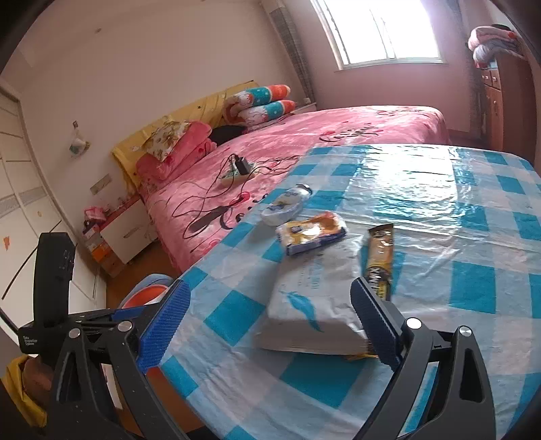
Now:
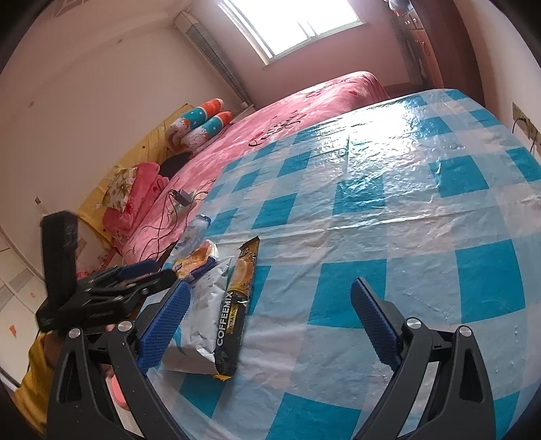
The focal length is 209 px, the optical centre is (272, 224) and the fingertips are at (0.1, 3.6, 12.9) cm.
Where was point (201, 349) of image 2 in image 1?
[352, 324]
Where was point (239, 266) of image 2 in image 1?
[378, 245]
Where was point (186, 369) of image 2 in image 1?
[310, 350]
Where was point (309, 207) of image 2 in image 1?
[431, 213]
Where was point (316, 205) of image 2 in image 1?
[436, 213]
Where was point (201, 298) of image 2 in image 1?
[339, 268]
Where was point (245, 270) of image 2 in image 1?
[387, 251]
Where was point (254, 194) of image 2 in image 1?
[363, 185]
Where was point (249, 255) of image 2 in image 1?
[387, 238]
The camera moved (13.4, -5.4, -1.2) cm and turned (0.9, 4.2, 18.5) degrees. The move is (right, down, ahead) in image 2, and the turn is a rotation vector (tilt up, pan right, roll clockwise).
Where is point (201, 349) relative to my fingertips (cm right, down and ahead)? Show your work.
Match in image 1: (352, 324)
Lens distortion: too large to triangulate
Depth by eye: about 15.3 cm
Right of the camera: about -6.3 cm
Down from the camera: about 11.1 cm
From the fingertips = (right, down, depth) - fingertips = (-6.3, 11.1, 15.3) - (0.1, 3.6, 12.9) = (-6.4, 7.5, 2.4) cm
Between the fingers? no
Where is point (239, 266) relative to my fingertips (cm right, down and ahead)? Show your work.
Match in image 1: (378, 245)
Lens distortion: too large to triangulate
Depth by eye: about 21.7 cm
Right of the camera: about -3.5 cm
Down from the camera: about 4.5 cm
From the fingertips = (right, down, depth) - fingertips = (-3.5, 4.5, 21.7) - (0.1, 3.6, 12.9) = (-3.6, 0.9, 8.8) cm
Between the fingers? no
